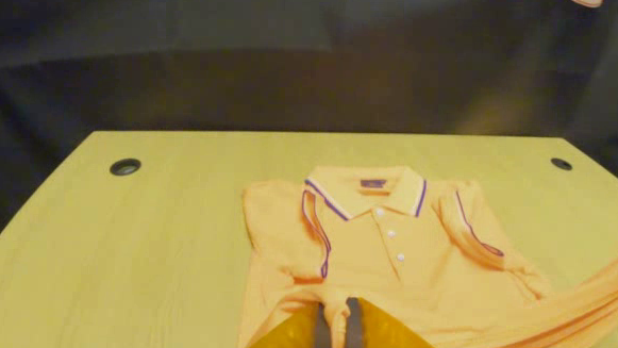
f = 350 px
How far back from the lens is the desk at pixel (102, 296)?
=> Around 29.1 centimetres
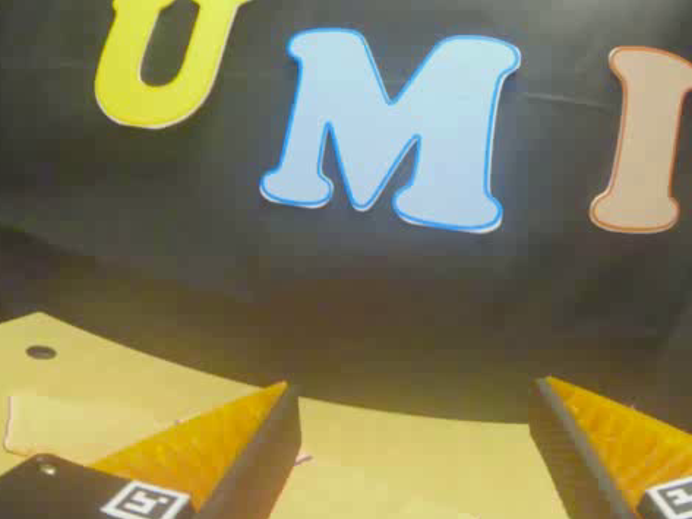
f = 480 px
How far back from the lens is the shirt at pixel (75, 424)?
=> Around 49.0 centimetres
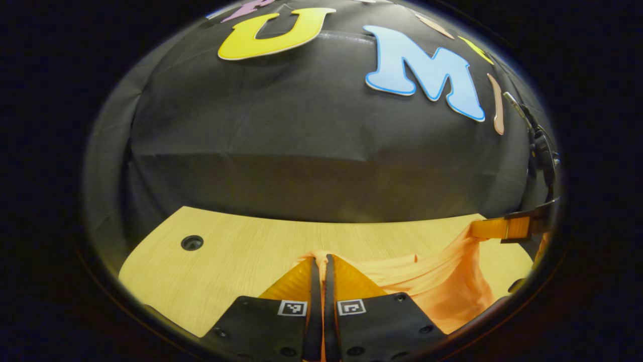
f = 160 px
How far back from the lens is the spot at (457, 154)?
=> Around 33.0 centimetres
